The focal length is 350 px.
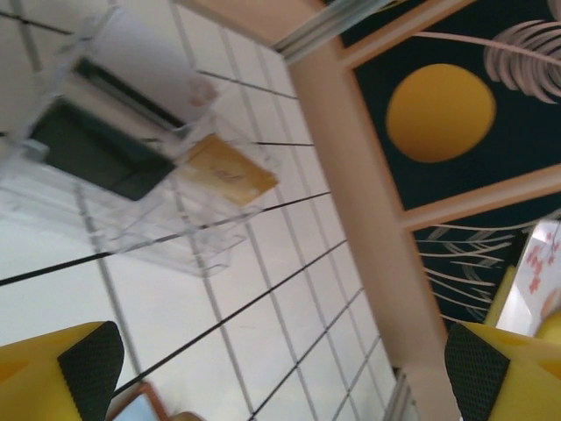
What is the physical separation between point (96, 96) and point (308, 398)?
408 mm

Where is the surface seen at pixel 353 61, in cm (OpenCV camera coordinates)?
(15.1, -30.5, 69.9)

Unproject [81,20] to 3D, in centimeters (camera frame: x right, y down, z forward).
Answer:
(-18.6, -18.0, 32.2)

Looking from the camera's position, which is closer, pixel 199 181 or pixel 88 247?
pixel 88 247

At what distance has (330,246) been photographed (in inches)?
24.65

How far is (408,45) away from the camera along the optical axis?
648 mm

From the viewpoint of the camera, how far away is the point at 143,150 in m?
0.241

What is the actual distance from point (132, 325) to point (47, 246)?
88 mm

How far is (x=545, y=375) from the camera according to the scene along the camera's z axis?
6.4 cm

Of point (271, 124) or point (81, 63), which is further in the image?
point (271, 124)

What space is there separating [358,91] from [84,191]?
1.896 feet

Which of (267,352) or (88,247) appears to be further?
(267,352)

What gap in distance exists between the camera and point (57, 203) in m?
0.256

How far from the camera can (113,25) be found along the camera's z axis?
8.30 inches

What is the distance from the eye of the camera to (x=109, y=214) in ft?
0.940

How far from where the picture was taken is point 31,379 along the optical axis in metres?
0.063

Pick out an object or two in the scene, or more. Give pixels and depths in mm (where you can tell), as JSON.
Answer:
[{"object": "yellowish card", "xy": [226, 171], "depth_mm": 305}, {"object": "clear plastic box", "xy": [166, 227]}]

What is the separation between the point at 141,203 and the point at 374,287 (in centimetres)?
57.0
